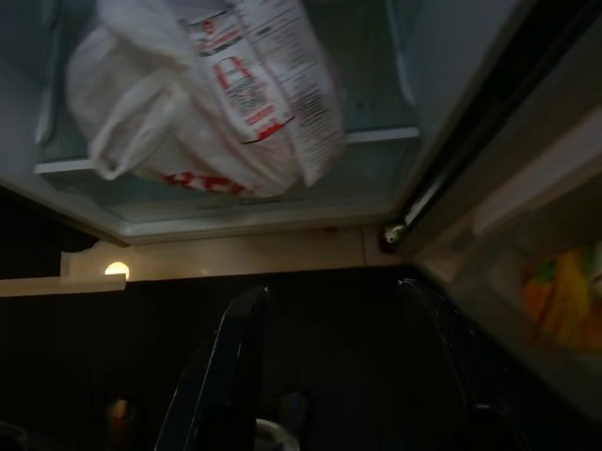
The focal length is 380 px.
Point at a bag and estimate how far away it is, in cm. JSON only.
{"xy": [208, 94], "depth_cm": 28.7}
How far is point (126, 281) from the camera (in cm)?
72.1
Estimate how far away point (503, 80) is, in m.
0.278
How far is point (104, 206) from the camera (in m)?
0.578
